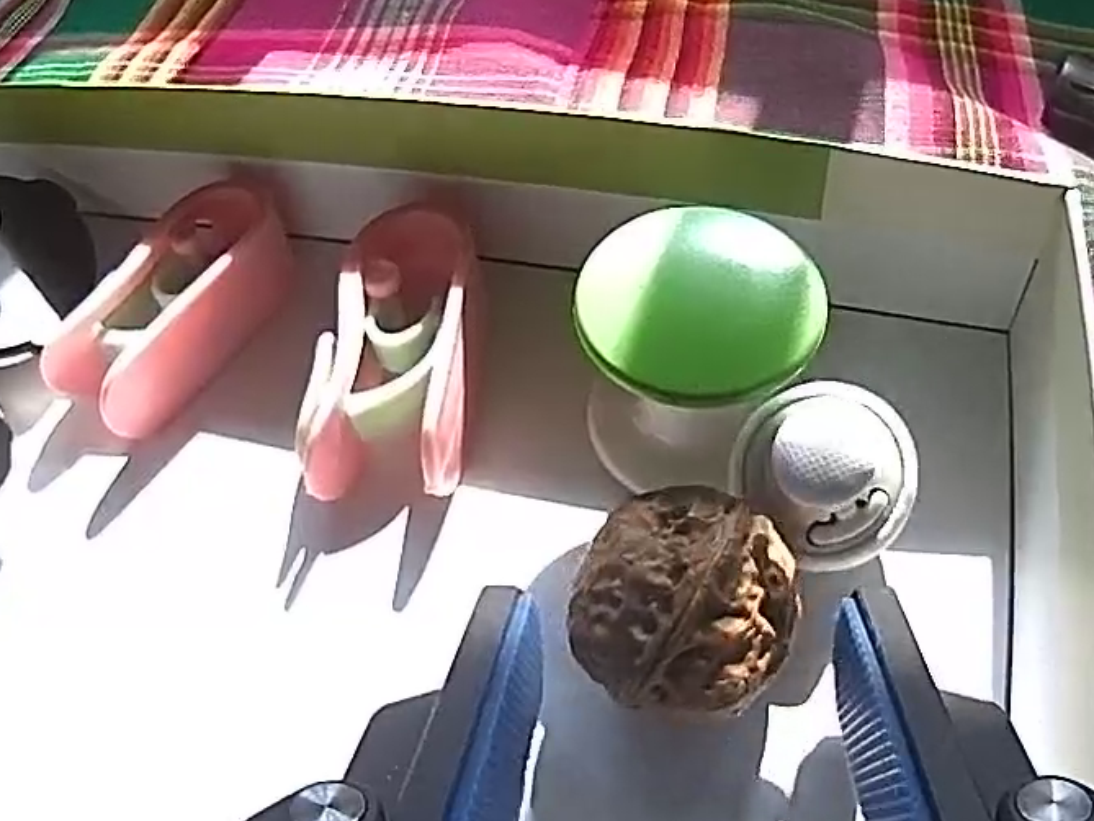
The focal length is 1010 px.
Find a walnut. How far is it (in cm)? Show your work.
Pixel: (681, 610)
Endpoints: (572, 591), (797, 604)
Apparent size = √((797 - 572)² + (604 - 591)²) = 225 px
Physical size ≈ 2.7 cm
Distance from the camera = focal length × physical size / apparent size = 1010 × 2.7 / 225 = 12.1 cm
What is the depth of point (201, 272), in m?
0.158
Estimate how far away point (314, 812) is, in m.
0.076
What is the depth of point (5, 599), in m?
0.135
